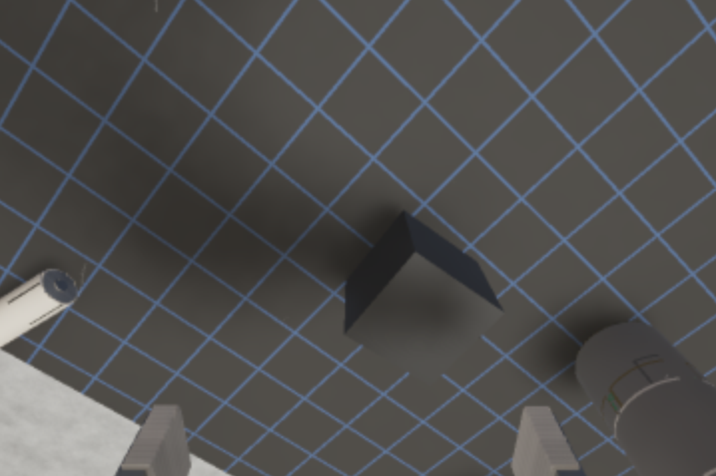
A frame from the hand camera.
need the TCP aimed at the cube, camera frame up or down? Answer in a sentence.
In my own camera frame, to point at the cube I have to go up.
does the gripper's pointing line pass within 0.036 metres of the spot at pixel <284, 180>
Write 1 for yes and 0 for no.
0
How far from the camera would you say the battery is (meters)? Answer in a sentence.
The range from the camera to the battery is 0.241 metres.
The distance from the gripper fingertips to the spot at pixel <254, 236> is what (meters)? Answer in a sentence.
The distance separating the spot at pixel <254, 236> from the fingertips is 0.129 metres.
